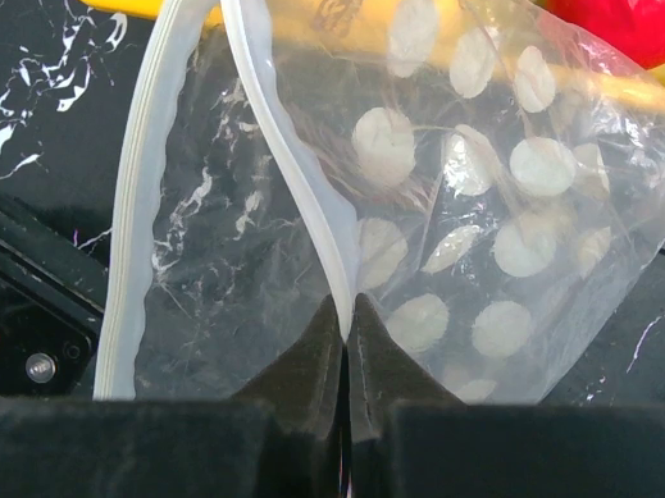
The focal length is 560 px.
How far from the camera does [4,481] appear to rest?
0.032 meters

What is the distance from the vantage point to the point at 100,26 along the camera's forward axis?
354 mm

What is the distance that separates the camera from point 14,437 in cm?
3.4

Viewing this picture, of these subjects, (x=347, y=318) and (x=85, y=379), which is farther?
(x=85, y=379)

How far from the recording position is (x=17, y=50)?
0.361 metres

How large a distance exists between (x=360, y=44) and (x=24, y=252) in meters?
0.335

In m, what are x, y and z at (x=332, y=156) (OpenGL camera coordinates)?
(0.000, 0.020, -0.122)

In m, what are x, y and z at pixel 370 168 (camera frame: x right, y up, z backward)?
(0.009, 0.019, -0.131)

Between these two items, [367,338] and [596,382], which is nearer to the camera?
[367,338]

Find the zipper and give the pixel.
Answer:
[283,163]

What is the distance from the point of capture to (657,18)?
0.250m

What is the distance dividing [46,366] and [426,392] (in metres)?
0.359

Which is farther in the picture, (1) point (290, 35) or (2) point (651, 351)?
(2) point (651, 351)

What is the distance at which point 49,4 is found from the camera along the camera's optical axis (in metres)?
0.356

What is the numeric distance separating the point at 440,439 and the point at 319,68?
0.331 ft

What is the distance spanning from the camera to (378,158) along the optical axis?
5.20 inches

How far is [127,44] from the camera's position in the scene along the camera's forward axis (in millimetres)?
353

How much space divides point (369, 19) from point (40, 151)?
0.310 meters
